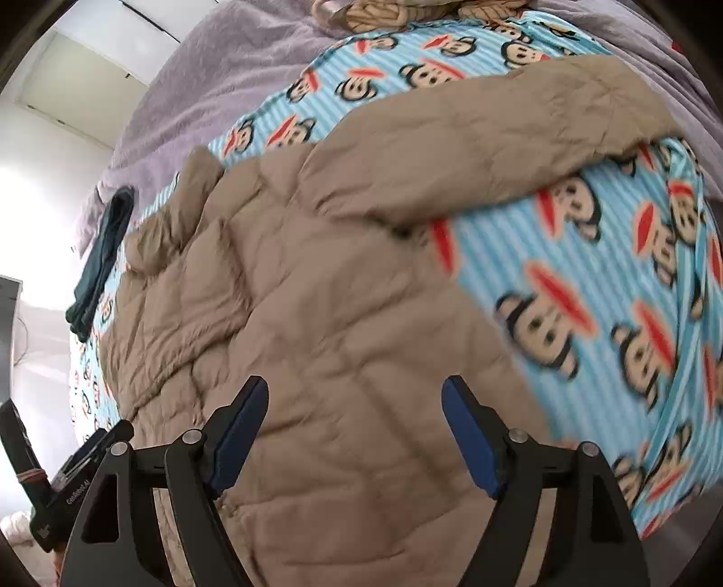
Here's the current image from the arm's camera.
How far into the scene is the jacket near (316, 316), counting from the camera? Roughly 20.0 centimetres.
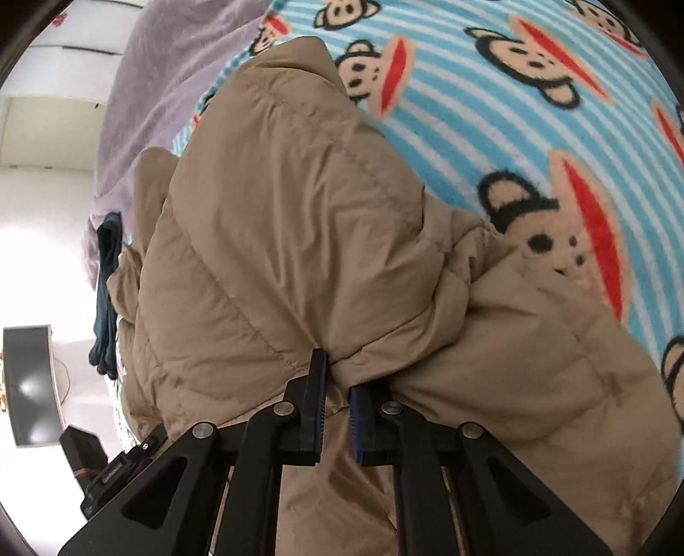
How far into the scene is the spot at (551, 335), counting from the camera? Roughly 6.8 centimetres.
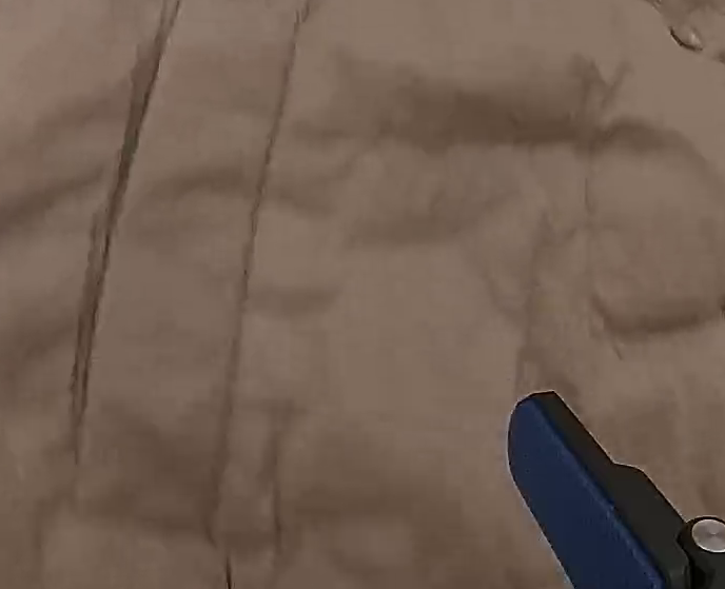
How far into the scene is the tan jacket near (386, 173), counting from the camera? Roughly 17.7 centimetres.
